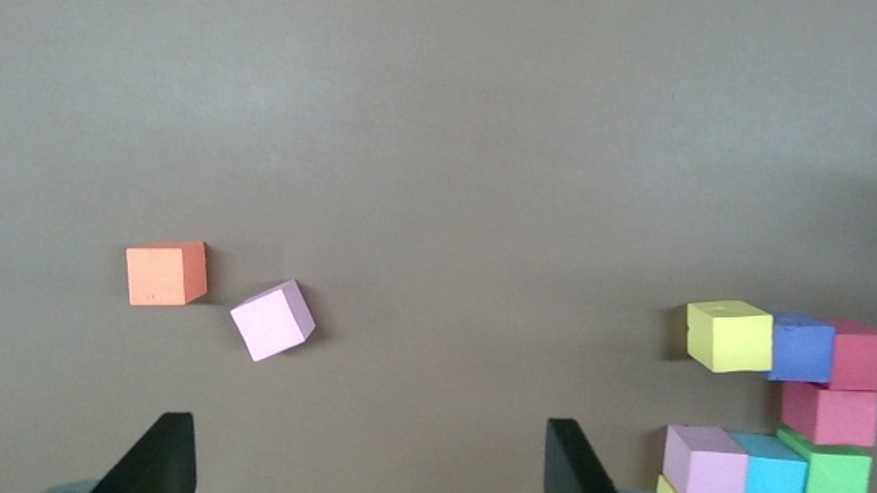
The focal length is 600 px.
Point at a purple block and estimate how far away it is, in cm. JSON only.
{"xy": [706, 462], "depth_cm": 61.8}
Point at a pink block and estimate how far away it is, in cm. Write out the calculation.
Location: (275, 321)
Edges: (242, 335), (306, 306)
Size in the image = √((306 - 242)² + (335 - 306)²) = 70 px
Actual size ≈ 7.6 cm
Distance = focal length × actual size / size in the image = 600 × 7.6 / 70 = 65.1 cm
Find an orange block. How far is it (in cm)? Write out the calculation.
Location: (165, 271)
Edges: (128, 273), (205, 273)
Size in the image = 205 - 128 = 77 px
Actual size ≈ 7.9 cm
Distance = focal length × actual size / size in the image = 600 × 7.9 / 77 = 61.6 cm
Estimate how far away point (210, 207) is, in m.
0.671
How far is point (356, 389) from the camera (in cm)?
68.7
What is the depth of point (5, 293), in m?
0.689
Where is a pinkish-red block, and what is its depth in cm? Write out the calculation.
Location: (863, 348)
Edges: (860, 322), (860, 390)
Size in the image = 390 - 322 = 68 px
Actual size ≈ 7.1 cm
Distance = focal length × actual size / size in the image = 600 × 7.1 / 68 = 62.6 cm
